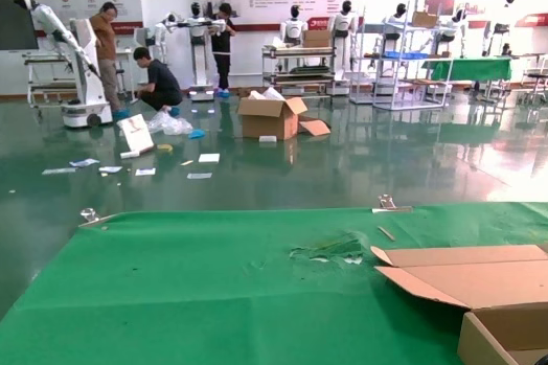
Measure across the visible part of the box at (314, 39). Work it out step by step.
Actual size ≈ 32.3 cm
Opposite edges: (304, 39), (330, 39)
Apparent size = 330 - 304 = 26 px
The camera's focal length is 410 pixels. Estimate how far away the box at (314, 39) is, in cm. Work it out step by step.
Distance from the camera = focal length · actual size / apparent size = 410 · 32.3 / 26 = 509.3 cm
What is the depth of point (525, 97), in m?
5.377
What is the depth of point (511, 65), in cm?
492.3
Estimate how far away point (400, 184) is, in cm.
300.8
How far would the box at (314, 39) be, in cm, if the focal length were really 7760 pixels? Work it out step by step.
Distance from the camera = focal length · actual size / apparent size = 7760 · 32.3 / 26 = 9640.3 cm
